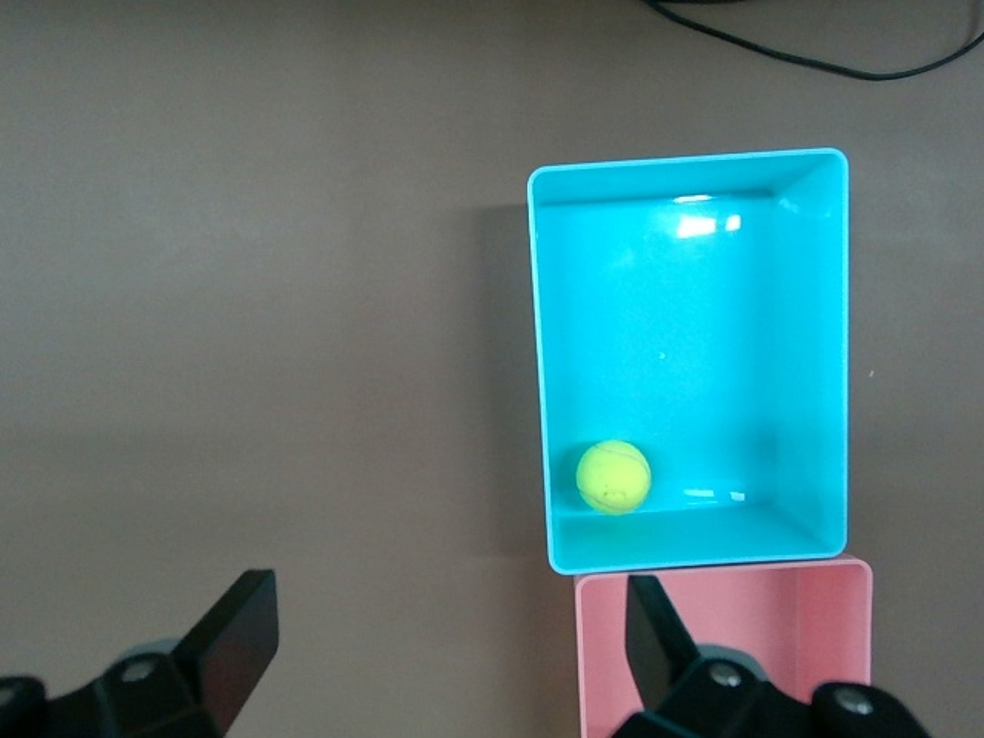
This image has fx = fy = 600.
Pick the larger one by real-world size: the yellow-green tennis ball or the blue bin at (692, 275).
The blue bin.
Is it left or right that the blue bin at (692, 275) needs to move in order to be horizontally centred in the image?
Left.
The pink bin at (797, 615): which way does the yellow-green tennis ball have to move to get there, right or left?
Right.
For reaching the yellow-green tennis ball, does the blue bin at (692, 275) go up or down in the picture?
Down.
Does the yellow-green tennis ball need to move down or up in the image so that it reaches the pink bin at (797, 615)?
Down.
